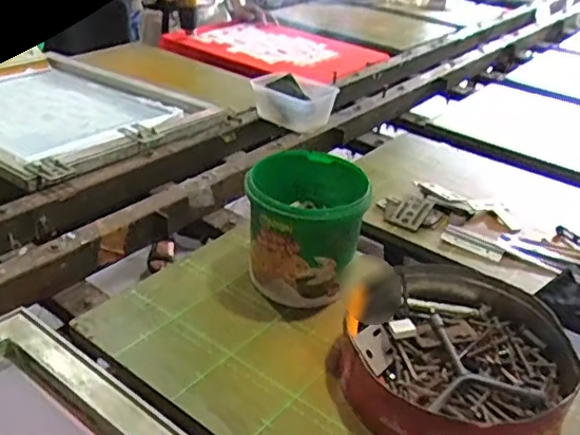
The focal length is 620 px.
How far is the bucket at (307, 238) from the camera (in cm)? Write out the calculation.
Opposite edges: (305, 149), (305, 309)
Physical span ≈ 22.3 cm
Span in pixels = 309 − 149 = 160 px
Depth = focal length × physical span / span in pixels = 620 × 22.3 / 160 = 86.4 cm
